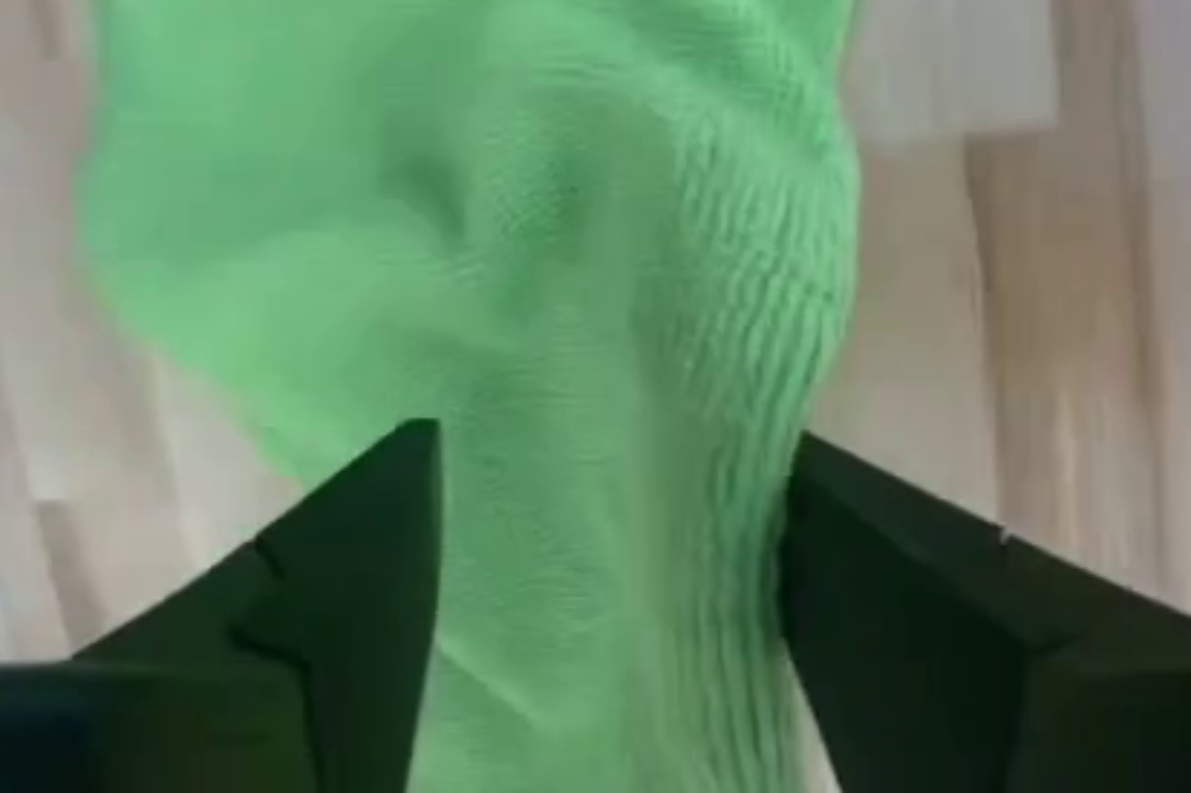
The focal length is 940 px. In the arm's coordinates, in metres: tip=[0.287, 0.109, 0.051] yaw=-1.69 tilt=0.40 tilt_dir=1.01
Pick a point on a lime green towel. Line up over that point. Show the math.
Lime green towel: at (471, 171)
Going straight down, the gripper lands at: (716, 344)
Error right in the picture ≈ -0.039 m
Error up in the picture ≈ 0.031 m
Picture right, in the arm's axes = (cos(yaw), sin(yaw)) = (cos(-1.69), sin(-1.69)) = (-0.119, -0.993)
Picture up, in the arm's axes = (-sin(yaw), cos(yaw)) = (0.993, -0.119)
Move = error right × picture right + error up × picture up = -0.039 × (-0.119, -0.993) + 0.031 × (0.993, -0.119) = (0.035, 0.035) m
Target = tip + move = (0.287, 0.109) + (0.035, 0.035) = (0.322, 0.144) m
Distance to move = √(0.035² + 0.035²) = 0.049 m
Lined up before the move (within 0.02 m)? 0.049 ≥ 0.02, so no
